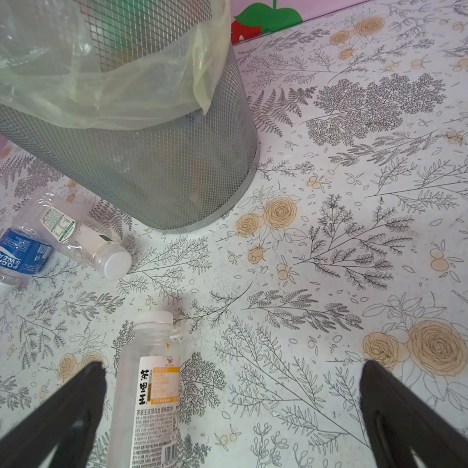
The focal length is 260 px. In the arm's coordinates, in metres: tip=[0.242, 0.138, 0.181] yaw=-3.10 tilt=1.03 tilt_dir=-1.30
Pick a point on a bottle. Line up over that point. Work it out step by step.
Bottle: at (147, 387)
Spot straight below the gripper: (298, 384)
Error right in the image ≈ -0.123 m
Error up in the image ≈ -0.001 m
Image right, in the arm's axes = (cos(yaw), sin(yaw)) = (cos(-3.10), sin(-3.10)) = (-0.999, -0.042)
Image up, in the arm's axes = (-sin(yaw), cos(yaw)) = (0.042, -0.999)
Move = error right * image right + error up * image up = -0.123 * (-0.999, -0.042) + (-0.001) * (0.042, -0.999) = (0.123, 0.006) m
New position = tip + move = (0.242, 0.138) + (0.123, 0.006) = (0.365, 0.144) m
Length of the move = sqrt(0.123^2 + 0.006^2) = 0.123 m
Lined up before moving (within 0.02 m)? 0.123 >= 0.02, so no
